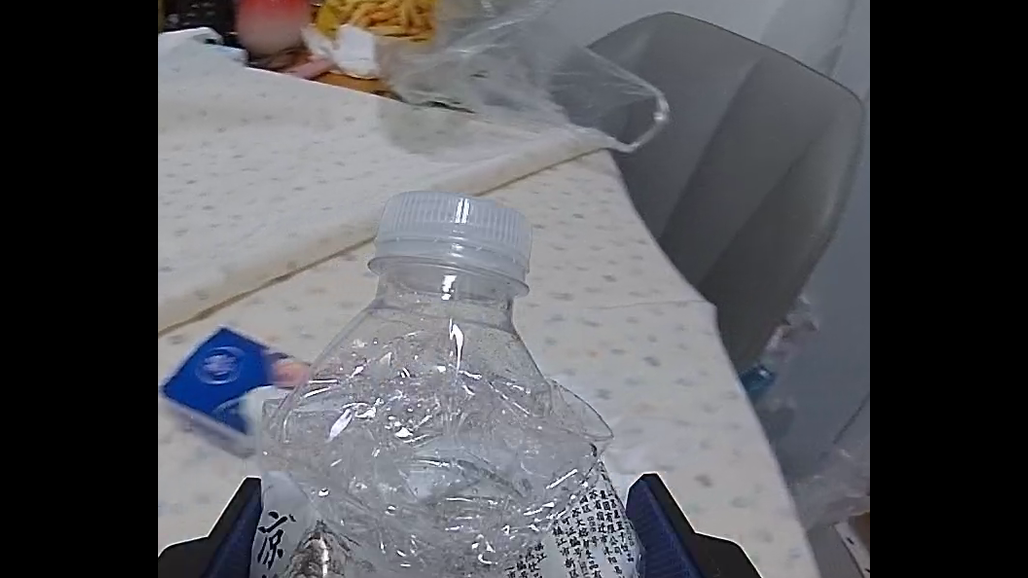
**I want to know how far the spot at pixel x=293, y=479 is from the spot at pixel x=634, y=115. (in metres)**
0.535 m or so.

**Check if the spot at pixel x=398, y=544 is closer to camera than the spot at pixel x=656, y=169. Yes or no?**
yes

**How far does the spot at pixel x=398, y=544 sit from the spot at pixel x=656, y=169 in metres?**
0.828 m or so.

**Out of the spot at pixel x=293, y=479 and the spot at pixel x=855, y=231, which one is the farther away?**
The spot at pixel x=855, y=231 is deeper.

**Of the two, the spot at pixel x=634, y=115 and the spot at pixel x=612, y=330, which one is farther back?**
Farther: the spot at pixel x=634, y=115

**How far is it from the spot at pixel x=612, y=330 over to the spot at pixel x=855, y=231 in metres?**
~0.993 m

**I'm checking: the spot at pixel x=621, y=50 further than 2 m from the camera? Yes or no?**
no

